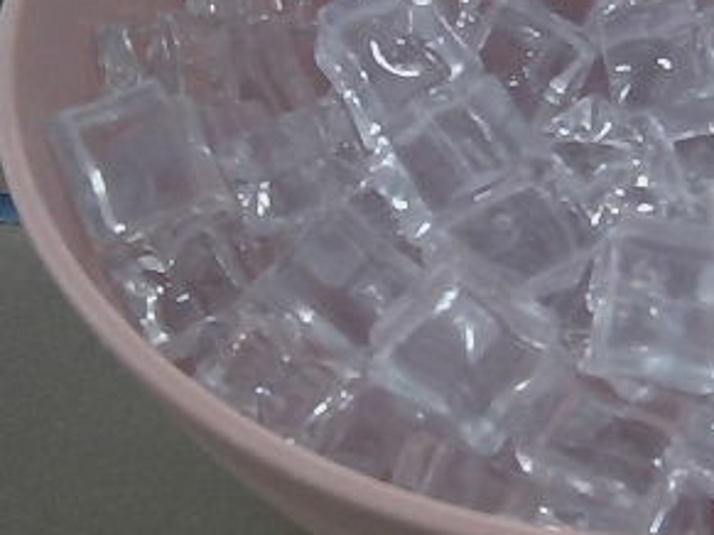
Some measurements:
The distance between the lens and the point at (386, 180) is 0.20 m.
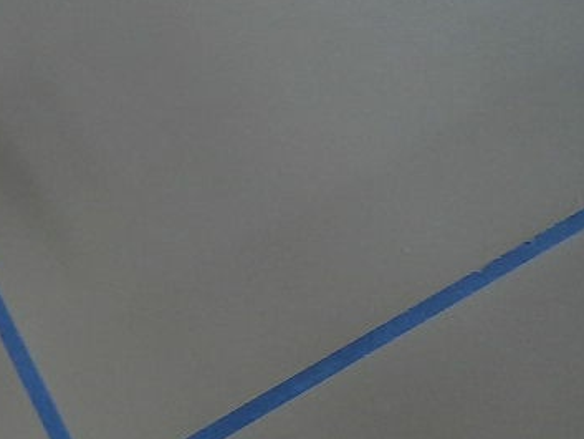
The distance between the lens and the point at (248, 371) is 0.39 m.
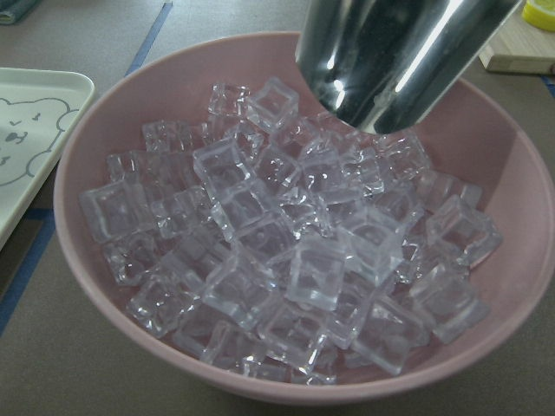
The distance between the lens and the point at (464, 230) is 0.18 m.
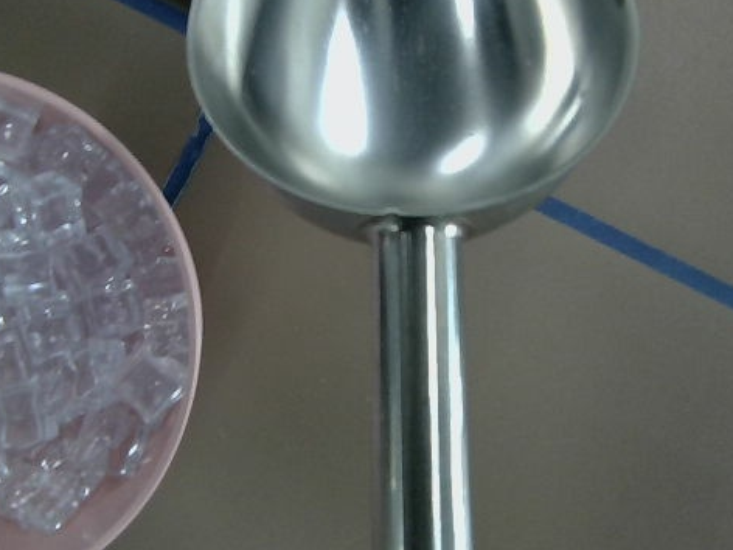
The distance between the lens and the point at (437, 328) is 0.12 m.
